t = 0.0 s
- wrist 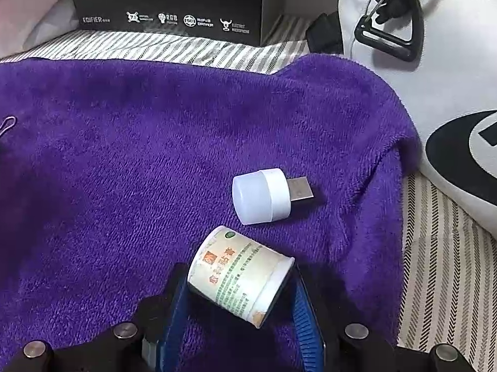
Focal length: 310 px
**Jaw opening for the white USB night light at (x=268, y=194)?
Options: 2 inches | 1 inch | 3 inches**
1 inch

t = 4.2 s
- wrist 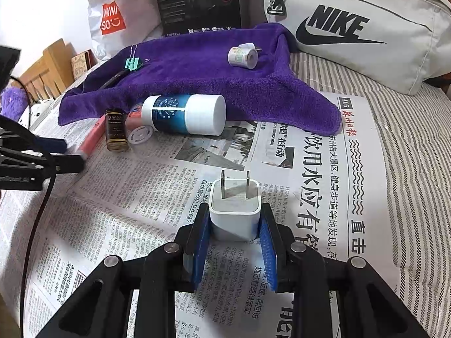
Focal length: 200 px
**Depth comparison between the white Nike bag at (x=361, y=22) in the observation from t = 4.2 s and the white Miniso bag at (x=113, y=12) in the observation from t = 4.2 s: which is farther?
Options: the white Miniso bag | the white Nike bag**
the white Miniso bag

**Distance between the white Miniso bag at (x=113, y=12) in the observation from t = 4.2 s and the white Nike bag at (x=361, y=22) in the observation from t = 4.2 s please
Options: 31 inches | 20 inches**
20 inches

